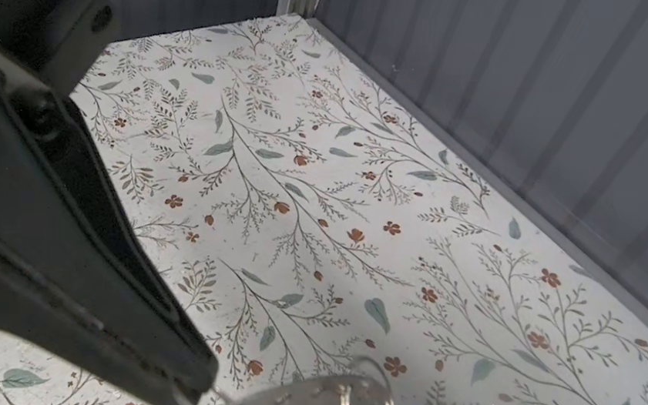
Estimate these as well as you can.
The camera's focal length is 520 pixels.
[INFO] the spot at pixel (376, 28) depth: 76 centimetres.
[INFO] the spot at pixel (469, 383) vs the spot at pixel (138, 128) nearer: The spot at pixel (469, 383).
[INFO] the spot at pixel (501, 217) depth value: 58 centimetres.
